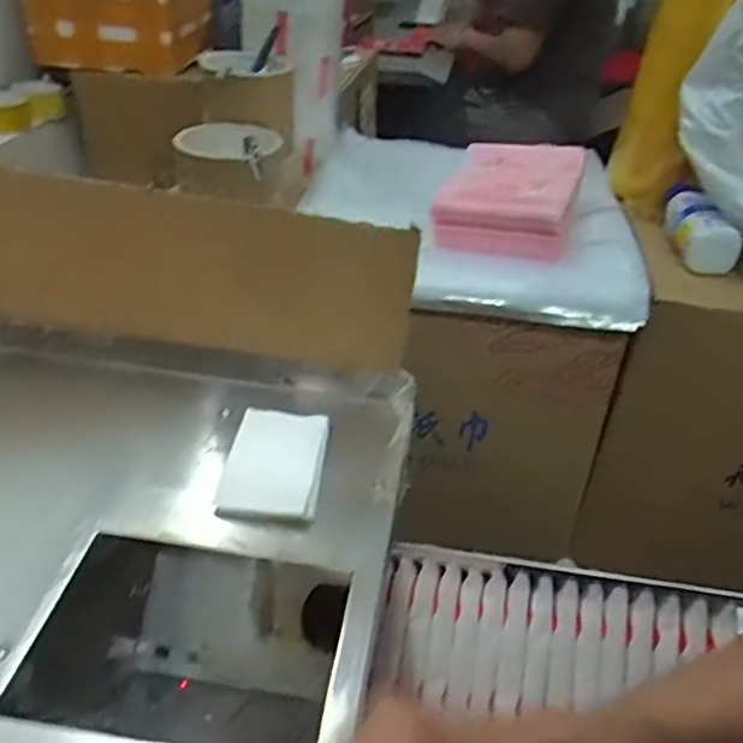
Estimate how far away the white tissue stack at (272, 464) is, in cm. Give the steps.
Opposite edges: (281, 411), (263, 519)
Physical size: about 8.3 cm
Size in pixels = sqrt((281 - 263)^2 + (519 - 411)^2) = 109 px
Focal length: about 680 px
Distance = focal length * physical size / size in pixels = 680 * 8.3 / 109 = 51.8 cm
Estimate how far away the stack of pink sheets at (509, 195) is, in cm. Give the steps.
Opposite edges: (433, 203), (573, 203)
Physical size: about 14.7 cm
Size in pixels = 573 - 433 = 140 px
Distance = focal length * physical size / size in pixels = 680 * 14.7 / 140 = 71.4 cm
